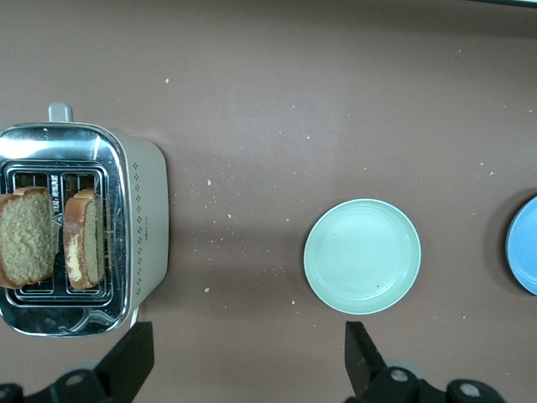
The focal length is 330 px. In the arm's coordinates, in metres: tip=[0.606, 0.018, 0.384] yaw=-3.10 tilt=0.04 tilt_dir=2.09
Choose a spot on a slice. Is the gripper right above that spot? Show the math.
Slice: at (27, 227)
Going straight down, the gripper lands at: (261, 213)
Error right in the image ≈ -0.251 m
Error up in the image ≈ 0.019 m, after correcting for the viewing angle (in raw pixels, the point is below the landing spot)
Image right, in the arm's axes = (cos(yaw), sin(yaw)) = (cos(-3.10), sin(-3.10)) = (-0.999, -0.042)
Image up, in the arm's axes = (-sin(yaw), cos(yaw)) = (0.042, -0.999)
Move = error right * image right + error up * image up = -0.251 * (-0.999, -0.042) + 0.019 * (0.042, -0.999) = (0.252, -0.008) m
Goal = tip + move = (0.606, 0.018) + (0.252, -0.008) = (0.858, 0.010) m
Distance to move = sqrt(0.252^2 + (-0.008)^2) = 0.252 m
Lined up (within 0.02 m)? 0.252 >= 0.02, so no
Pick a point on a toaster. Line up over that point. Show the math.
Toaster: at (64, 155)
Going straight down, the gripper lands at: (261, 213)
Error right in the image ≈ -0.211 m
Error up in the image ≈ 0.096 m
Image right, in the arm's axes = (cos(yaw), sin(yaw)) = (cos(-3.10), sin(-3.10)) = (-0.999, -0.042)
Image up, in the arm's axes = (-sin(yaw), cos(yaw)) = (0.042, -0.999)
Move = error right * image right + error up * image up = -0.211 * (-0.999, -0.042) + 0.096 * (0.042, -0.999) = (0.215, -0.087) m
Goal = tip + move = (0.606, 0.018) + (0.215, -0.087) = (0.821, -0.069) m
Distance to move = sqrt(0.215^2 + (-0.087)^2) = 0.232 m
Lined up already (within 0.02 m)? 0.232 >= 0.02, so no
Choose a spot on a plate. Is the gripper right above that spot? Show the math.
Plate: at (362, 251)
Going straight down, the gripper lands at: (261, 213)
Error right in the image ≈ 0.172 m
Error up in the image ≈ -0.069 m
Image right, in the arm's axes = (cos(yaw), sin(yaw)) = (cos(-3.10), sin(-3.10)) = (-0.999, -0.042)
Image up, in the arm's axes = (-sin(yaw), cos(yaw)) = (0.042, -0.999)
Move = error right * image right + error up * image up = 0.172 * (-0.999, -0.042) + (-0.069) * (0.042, -0.999) = (-0.175, 0.062) m
Goal = tip + move = (0.606, 0.018) + (-0.175, 0.062) = (0.431, 0.080) m
Distance to move = sqrt((-0.175)^2 + 0.062^2) = 0.186 m
Lined up (within 0.02 m)? 0.186 >= 0.02, so no
